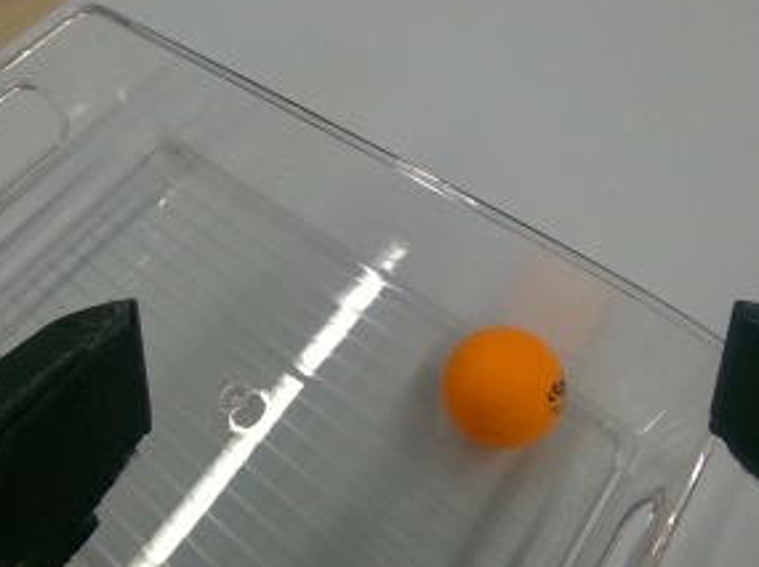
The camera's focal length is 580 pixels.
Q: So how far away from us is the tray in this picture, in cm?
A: about 28.5 cm
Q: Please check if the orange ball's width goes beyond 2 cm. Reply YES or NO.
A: YES
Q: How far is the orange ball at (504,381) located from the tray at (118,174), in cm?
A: about 21.5 cm
